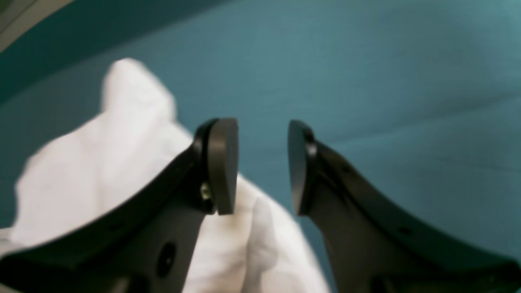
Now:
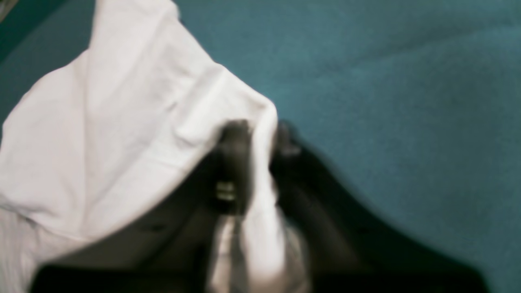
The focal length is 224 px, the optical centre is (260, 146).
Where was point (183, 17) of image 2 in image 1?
[179, 114]
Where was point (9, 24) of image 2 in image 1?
[23, 95]
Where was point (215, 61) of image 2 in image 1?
hidden
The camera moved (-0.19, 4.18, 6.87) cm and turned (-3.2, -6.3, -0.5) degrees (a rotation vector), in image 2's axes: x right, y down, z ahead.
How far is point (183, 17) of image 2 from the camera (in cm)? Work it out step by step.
Same point in image 1: (179, 114)
Lens distortion: small
Without the rotation = (179, 114) rotated by (3.2, 6.3, 0.5) degrees = (206, 102)
Parallax in y = 102 - 17 = 85 px
Pixels from centre = 102 - 146 = -44 px
Depth = (focal length * move down - pixels from centre * move ahead) / parallax = (224 * 4.18 - (-44) * 6.87) / 85 = (936.32 - (-302.28)) / 85 = 1238.6 / 85 = 14.6 cm
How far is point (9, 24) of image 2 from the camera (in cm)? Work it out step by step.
Same point in image 1: (23, 95)
Lens distortion: too large to triangulate
Depth: about 20.9 cm
